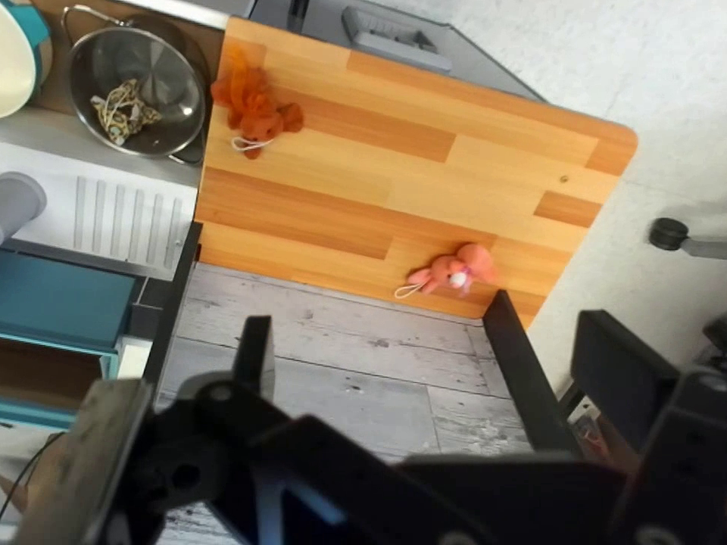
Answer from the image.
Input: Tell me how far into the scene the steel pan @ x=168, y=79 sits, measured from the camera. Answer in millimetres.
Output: 534 millimetres
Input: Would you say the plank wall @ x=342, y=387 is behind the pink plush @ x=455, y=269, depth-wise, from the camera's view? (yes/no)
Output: no
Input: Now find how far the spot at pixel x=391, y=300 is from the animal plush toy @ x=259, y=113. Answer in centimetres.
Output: 25 centimetres
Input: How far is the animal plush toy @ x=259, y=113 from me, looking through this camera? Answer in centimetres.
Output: 45 centimetres
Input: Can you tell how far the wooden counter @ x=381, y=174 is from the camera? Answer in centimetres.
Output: 52 centimetres
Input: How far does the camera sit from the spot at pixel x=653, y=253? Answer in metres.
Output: 1.28 metres
